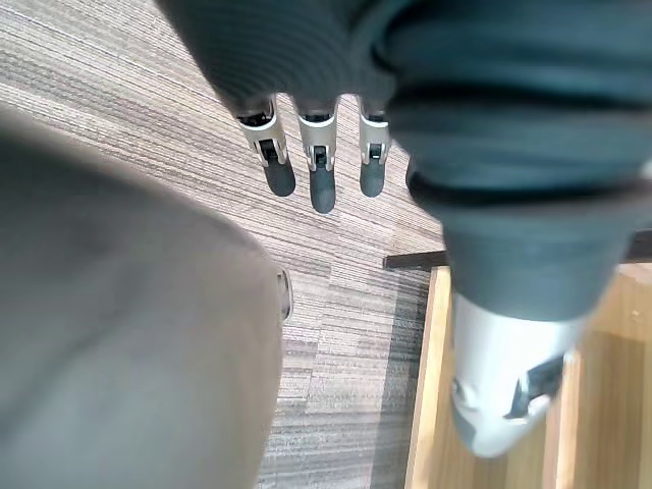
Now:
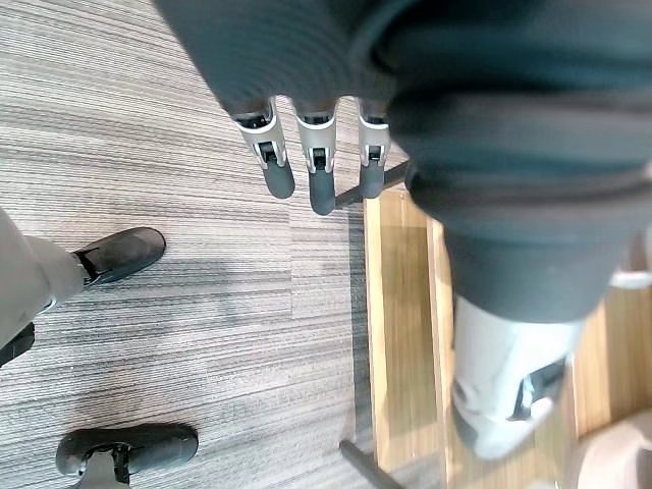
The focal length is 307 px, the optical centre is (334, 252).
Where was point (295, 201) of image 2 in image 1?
[343, 251]
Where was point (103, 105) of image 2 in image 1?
[130, 81]
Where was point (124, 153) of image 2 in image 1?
[142, 148]
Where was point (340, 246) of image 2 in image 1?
[383, 318]
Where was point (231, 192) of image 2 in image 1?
[267, 226]
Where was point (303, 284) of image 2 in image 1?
[328, 364]
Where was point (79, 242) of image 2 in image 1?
hidden
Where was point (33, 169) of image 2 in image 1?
hidden
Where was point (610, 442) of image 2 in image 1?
out of view
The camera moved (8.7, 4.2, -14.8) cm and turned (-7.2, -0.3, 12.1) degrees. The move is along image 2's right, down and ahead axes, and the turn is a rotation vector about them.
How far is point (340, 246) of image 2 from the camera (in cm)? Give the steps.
In image 1: (383, 318)
Lens distortion: small
With the camera's turn undone = (383, 318) rotated by (7.2, 0.3, -12.1) degrees = (392, 267)
Shift in x = 392 - 340 = 52 px
Pixels from centre = 392 - 334 = 58 px
Depth = (focal length * move right - pixels from centre * move ahead) / shift = (307 * 8.7 - 58 * (-14.8)) / 52 = (2670.9 - (-858.4)) / 52 = 3529.3 / 52 = 67.9 cm
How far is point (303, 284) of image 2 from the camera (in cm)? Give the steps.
In image 1: (328, 364)
Lens distortion: small
With the camera's turn undone = (328, 364) rotated by (7.2, 0.3, -12.1) degrees = (349, 321)
Shift in x = 349 - 303 = 46 px
Pixels from centre = 349 - 334 = 15 px
Depth = (focal length * move right - pixels from centre * move ahead) / shift = (307 * 8.7 - 15 * (-14.8)) / 46 = (2670.9 - (-222)) / 46 = 2892.9 / 46 = 62.9 cm
